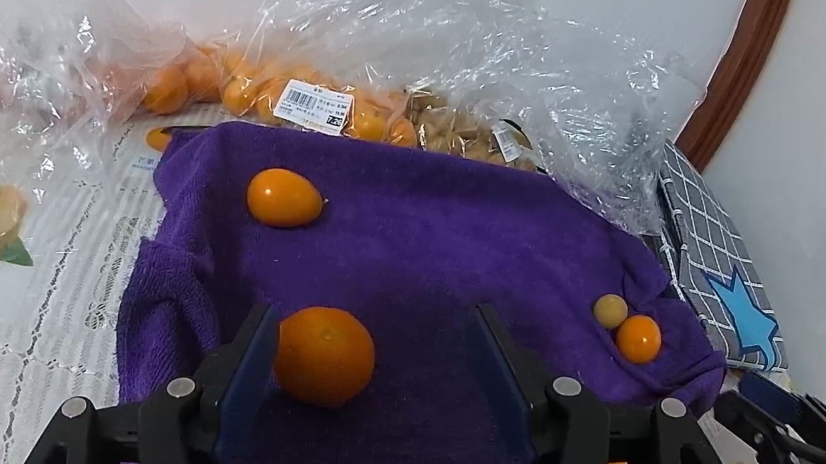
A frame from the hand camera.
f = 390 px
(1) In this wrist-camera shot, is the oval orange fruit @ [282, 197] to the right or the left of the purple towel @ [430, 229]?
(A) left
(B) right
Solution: A
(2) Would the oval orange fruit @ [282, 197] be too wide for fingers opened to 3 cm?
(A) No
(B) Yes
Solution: B
